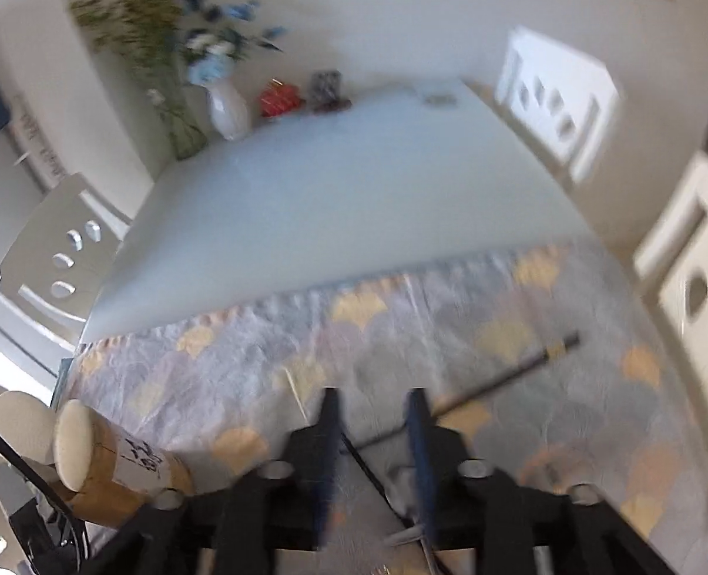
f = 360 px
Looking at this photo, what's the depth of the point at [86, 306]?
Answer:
58.8 cm
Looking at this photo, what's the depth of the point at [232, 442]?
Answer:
30.3 cm
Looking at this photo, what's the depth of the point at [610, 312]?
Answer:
29.8 cm
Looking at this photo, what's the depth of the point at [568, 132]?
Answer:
51.0 cm
